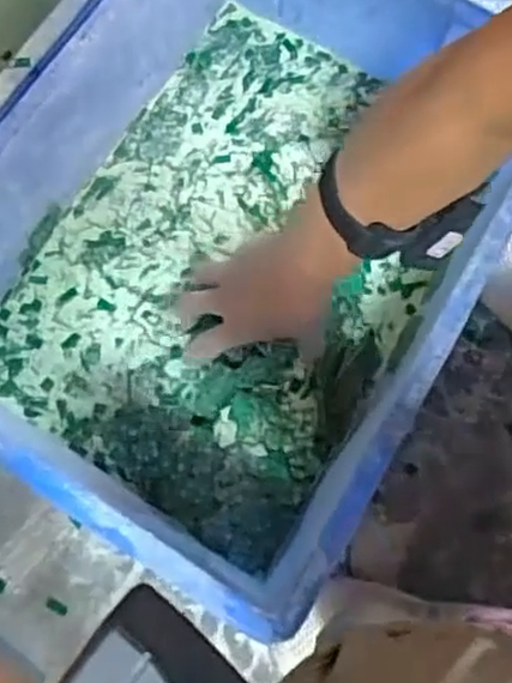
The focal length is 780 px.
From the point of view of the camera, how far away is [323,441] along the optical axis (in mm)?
642

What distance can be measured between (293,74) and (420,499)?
399mm

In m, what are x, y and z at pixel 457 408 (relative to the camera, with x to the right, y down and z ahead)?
(0.171, 0.054, 0.682)

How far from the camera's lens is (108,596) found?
2.094 feet

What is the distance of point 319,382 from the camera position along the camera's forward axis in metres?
0.655

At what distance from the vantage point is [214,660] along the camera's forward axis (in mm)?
189

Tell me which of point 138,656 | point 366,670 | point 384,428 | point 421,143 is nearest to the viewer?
point 138,656

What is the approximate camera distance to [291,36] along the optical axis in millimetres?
729

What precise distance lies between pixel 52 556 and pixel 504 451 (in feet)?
1.236

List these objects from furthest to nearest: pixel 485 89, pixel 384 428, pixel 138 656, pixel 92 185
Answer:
pixel 92 185 → pixel 384 428 → pixel 485 89 → pixel 138 656

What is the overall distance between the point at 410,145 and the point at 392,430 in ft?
0.631

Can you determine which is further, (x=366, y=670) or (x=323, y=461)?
(x=323, y=461)

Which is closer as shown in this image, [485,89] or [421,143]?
[485,89]

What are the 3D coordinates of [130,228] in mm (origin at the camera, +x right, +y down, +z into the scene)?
(-113, -102, 691)

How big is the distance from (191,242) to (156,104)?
0.145 metres

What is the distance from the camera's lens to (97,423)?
0.658m

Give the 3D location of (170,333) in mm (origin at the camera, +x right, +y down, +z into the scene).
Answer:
(-73, -8, 671)

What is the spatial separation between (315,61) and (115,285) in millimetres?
288

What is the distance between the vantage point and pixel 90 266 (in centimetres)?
68.3

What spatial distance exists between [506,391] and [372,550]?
17.6 cm

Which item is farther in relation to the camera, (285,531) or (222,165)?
(222,165)

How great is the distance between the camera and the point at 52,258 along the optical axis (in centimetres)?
68.7

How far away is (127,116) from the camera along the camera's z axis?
0.702 m
